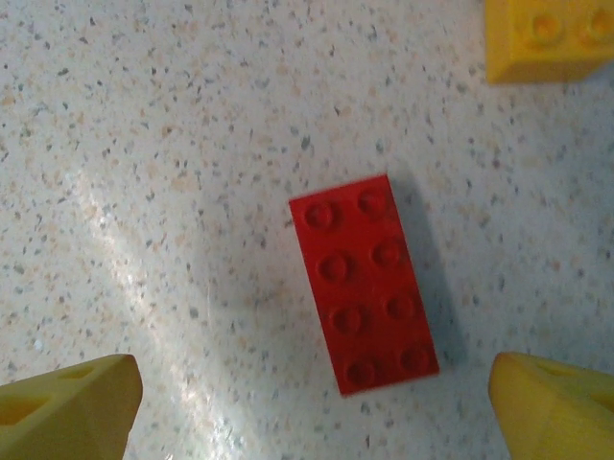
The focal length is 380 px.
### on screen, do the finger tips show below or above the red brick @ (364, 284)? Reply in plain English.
The finger tips appear below the red brick @ (364, 284) in the frame.

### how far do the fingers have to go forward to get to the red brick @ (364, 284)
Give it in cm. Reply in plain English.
The gripper's remaining advance to be level with the red brick @ (364, 284) is 2.7 cm.

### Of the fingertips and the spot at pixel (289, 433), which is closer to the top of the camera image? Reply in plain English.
The fingertips are closer to the top edge than the spot at pixel (289, 433).

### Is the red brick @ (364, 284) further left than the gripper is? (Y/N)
N

